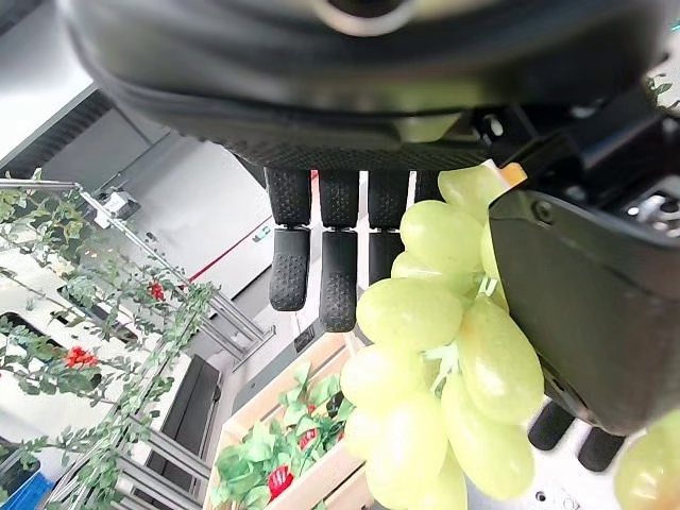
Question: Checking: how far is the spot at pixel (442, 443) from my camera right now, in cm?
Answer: about 10.6 centimetres

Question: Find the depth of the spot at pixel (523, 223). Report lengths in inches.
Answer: about 2.7 inches

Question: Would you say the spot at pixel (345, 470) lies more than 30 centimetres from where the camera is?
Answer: yes

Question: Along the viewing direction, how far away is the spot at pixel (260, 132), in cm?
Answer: about 6.5 centimetres

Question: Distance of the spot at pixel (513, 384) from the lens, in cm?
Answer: about 8.1 centimetres

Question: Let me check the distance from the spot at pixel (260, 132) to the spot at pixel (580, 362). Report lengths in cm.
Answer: about 8.7 centimetres

